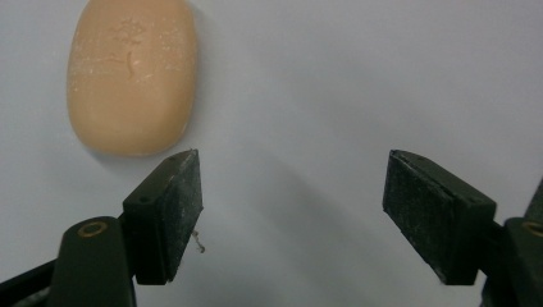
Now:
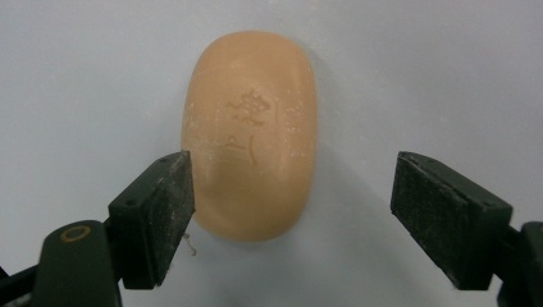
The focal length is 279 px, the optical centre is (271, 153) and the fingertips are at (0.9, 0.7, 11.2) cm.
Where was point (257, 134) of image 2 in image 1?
[135, 50]
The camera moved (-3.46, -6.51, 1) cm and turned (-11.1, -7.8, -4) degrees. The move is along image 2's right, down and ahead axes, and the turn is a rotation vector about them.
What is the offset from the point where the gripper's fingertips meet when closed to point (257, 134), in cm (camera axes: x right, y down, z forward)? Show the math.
Match in image 1: (135, 50)
Lens distortion: small
Corrected for the turn = (135, 50) rotated by (11.1, 7.8, 4) degrees = (178, -18)
Disparity in y = -18 - 134 = -152 px
Pixels from centre = -18 - 153 = -171 px
Depth = (focal length * move down - pixels from centre * move ahead) / disparity = (279 * (-6.51) - (-171) * 1) / (-152) = (-1816.29 - (-171)) / (-152) = -1645.29 / (-152) = 10.8 cm
Right of the camera = (x - centre x) * depth / focal length = (257 - 271) * 10.8 / 279 = -0.5 cm
Down from the camera = (y - centre y) * depth / focal length = (134 - 153) * 10.8 / 279 = -0.7 cm
Offset = (right, down, depth) - fingertips = (-0.5, -0.7, 10.8) - (0.9, 0.7, 11.2) = (-1.4, -1.4, -0.4) cm
Between the fingers? maybe
